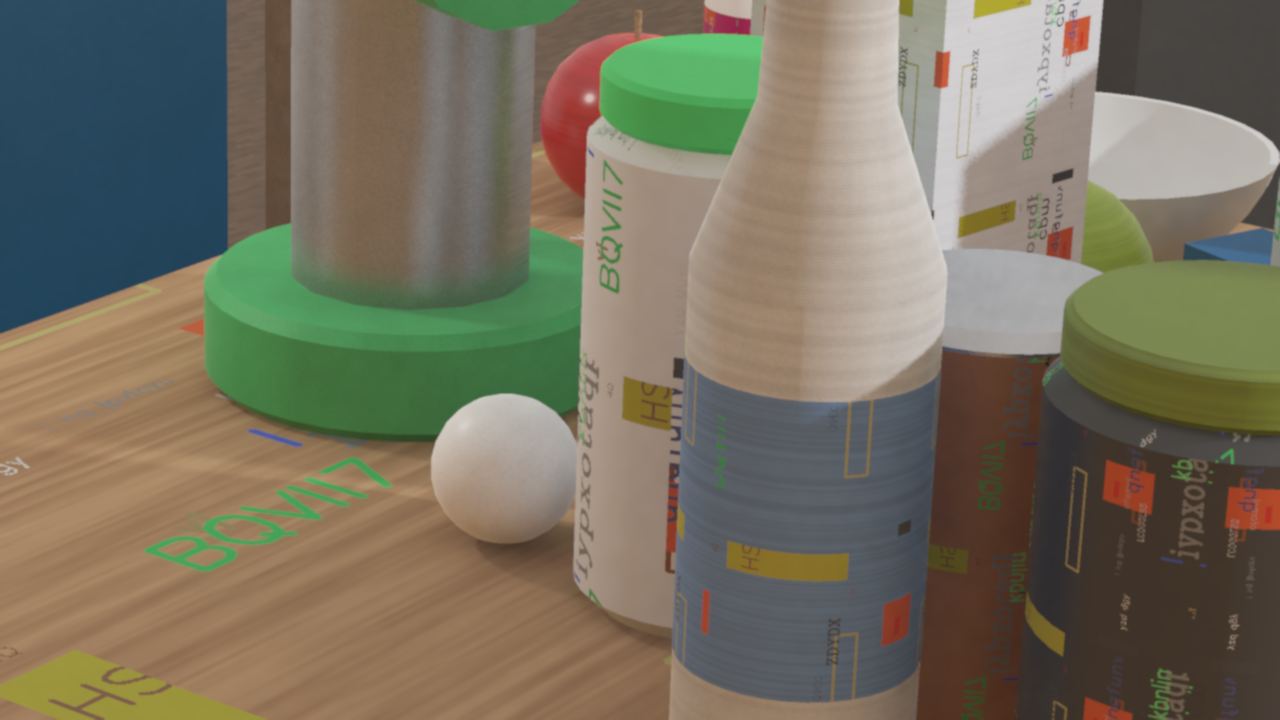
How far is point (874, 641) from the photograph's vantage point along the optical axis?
801 millimetres

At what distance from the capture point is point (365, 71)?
3.423ft

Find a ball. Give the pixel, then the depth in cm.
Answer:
(505, 468), 96.0 cm

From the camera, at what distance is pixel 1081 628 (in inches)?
30.51

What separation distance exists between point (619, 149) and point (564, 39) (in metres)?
4.02

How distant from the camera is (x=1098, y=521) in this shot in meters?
0.76

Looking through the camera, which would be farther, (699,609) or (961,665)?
(961,665)

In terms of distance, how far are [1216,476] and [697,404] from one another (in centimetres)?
12.3

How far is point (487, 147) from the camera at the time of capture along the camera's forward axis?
106.0 centimetres

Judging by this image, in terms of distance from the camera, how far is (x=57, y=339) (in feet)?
3.72

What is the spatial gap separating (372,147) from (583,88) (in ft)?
0.71

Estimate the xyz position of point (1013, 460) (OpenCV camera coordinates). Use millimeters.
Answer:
(92, 25, 845)

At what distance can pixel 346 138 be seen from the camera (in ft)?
3.46

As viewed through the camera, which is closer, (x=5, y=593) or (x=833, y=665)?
(x=833, y=665)

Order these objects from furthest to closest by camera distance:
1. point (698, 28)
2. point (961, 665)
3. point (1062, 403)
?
point (698, 28) → point (961, 665) → point (1062, 403)

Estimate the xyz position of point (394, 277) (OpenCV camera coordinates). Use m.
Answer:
(-0.076, -0.026, 1.064)

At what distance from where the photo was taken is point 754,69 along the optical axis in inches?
35.46

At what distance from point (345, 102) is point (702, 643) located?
30.1 cm
